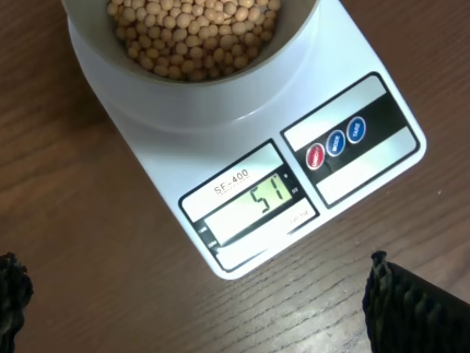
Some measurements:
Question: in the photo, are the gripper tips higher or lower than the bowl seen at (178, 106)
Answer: In the photo, the gripper tips appear lower than the bowl seen at (178, 106).

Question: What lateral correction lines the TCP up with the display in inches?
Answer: That's 1.6 inches right.

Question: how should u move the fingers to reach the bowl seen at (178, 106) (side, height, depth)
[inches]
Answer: To get to the bowl: 0.4 inches left, 0.7 inches up and 3.7 inches forward.

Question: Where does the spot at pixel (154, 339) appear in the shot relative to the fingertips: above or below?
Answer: The spot at pixel (154, 339) appears below the fingertips in the shot.

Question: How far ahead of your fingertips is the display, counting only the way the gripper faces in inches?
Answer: About 4.3 inches.

